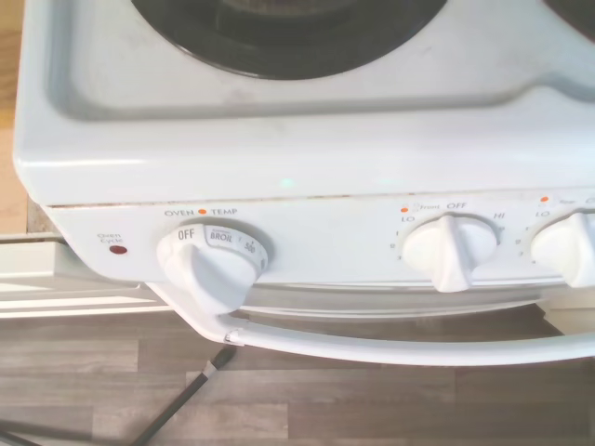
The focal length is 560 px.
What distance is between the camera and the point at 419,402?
3.813ft

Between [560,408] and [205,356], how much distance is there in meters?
0.743

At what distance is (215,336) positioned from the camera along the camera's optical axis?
1.292 ft

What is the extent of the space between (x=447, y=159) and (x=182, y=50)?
14.1 centimetres

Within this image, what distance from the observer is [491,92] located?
0.271 meters

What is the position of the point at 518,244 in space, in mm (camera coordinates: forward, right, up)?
(318, 121, -11)

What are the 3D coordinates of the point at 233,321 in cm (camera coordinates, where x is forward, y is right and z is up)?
(39.9, -5.1, -6.9)

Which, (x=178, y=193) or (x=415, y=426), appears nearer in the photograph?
(x=178, y=193)

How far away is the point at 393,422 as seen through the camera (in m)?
1.157

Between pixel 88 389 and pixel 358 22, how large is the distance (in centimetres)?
113.9

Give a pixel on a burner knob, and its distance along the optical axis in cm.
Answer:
[449,250], 28.4 cm

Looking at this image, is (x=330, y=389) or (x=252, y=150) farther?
(x=330, y=389)

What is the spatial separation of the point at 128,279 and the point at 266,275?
0.082 meters

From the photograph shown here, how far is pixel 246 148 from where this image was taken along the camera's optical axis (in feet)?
0.855

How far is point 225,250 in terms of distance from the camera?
289 millimetres

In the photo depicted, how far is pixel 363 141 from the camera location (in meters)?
0.259

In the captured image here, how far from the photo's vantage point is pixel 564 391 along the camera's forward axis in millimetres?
1155

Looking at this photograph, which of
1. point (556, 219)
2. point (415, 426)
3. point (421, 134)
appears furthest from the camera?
point (415, 426)

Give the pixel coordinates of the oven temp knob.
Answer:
(211, 266)
